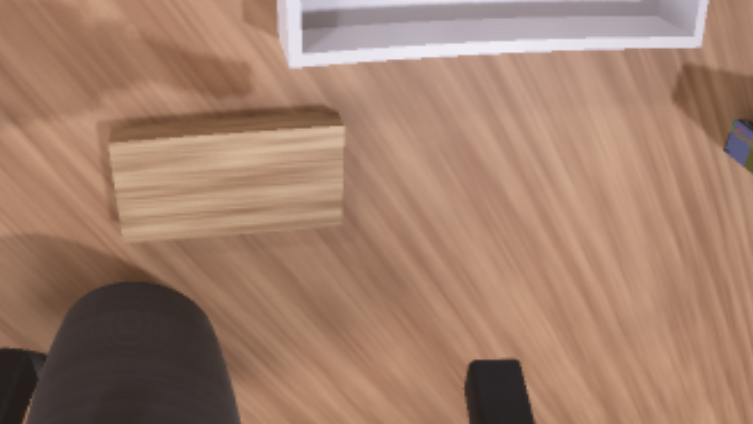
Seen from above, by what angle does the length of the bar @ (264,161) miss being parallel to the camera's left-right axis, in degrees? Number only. 3
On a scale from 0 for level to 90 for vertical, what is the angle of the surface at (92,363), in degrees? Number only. 86
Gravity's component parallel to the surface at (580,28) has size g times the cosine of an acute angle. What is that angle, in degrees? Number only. 2
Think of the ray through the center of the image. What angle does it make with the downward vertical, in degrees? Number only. 34
